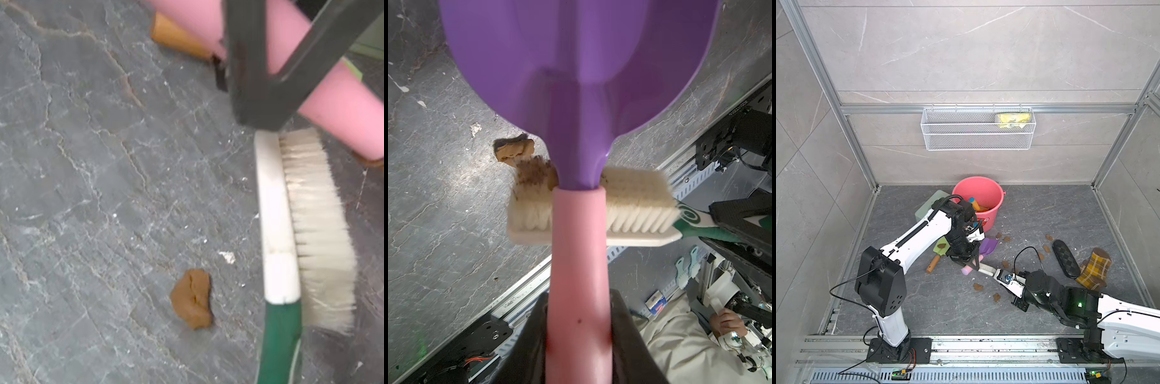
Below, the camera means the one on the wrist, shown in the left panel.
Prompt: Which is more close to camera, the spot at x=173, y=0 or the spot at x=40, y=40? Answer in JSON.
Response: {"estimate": "spot at x=173, y=0"}

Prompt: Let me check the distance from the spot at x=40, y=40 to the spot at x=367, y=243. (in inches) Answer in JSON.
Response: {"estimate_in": 11.4}

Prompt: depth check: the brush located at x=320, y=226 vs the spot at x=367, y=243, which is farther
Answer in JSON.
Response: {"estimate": "spot at x=367, y=243"}

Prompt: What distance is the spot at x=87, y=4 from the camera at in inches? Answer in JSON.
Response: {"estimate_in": 14.8}

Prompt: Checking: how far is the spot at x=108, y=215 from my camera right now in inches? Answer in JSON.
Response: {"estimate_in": 11.1}

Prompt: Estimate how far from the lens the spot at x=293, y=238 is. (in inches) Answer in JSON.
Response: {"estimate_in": 4.6}

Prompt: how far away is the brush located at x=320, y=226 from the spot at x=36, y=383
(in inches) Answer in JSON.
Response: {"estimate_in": 7.2}

